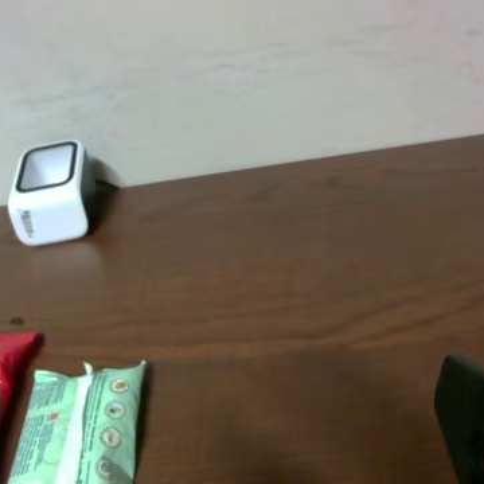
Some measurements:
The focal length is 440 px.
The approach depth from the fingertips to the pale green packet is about 110 mm.
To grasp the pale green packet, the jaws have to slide left.
